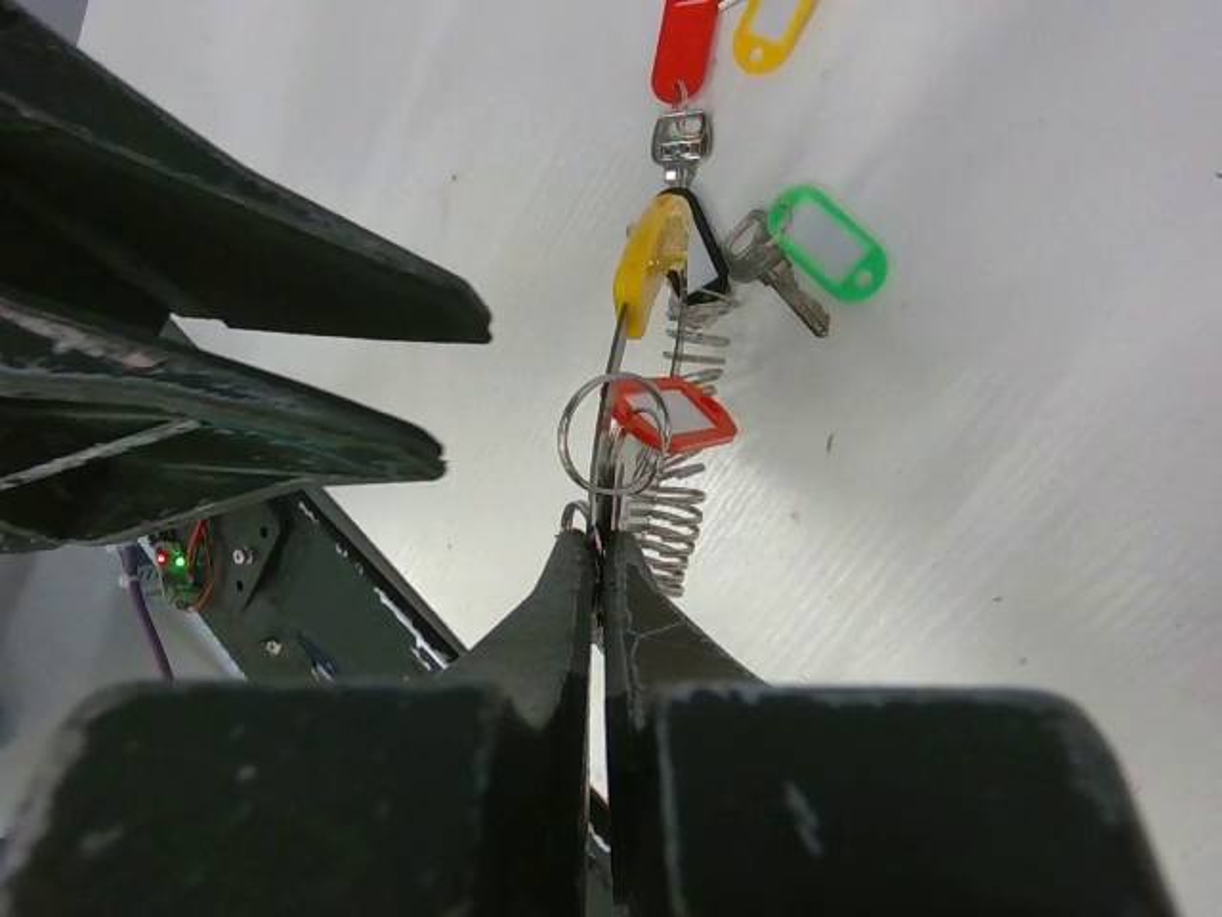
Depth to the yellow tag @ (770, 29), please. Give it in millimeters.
262 millimeters
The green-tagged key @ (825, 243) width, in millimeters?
23 millimeters
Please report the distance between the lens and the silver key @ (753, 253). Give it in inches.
10.6 inches
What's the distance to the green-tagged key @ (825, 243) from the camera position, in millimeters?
258 millimeters
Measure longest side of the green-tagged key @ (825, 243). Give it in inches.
1.9 inches
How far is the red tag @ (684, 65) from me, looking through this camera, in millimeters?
276 millimeters
